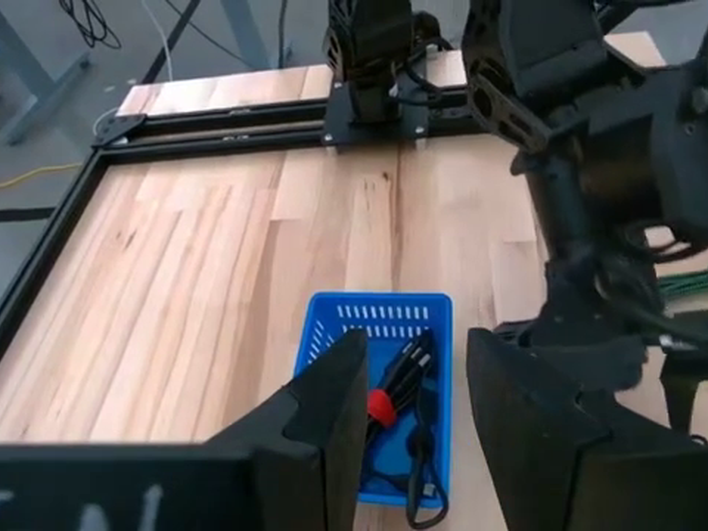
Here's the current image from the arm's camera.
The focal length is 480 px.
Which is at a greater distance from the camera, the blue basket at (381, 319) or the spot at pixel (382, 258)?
Between the blue basket at (381, 319) and the spot at pixel (382, 258), the object deeper in the scene is the spot at pixel (382, 258).

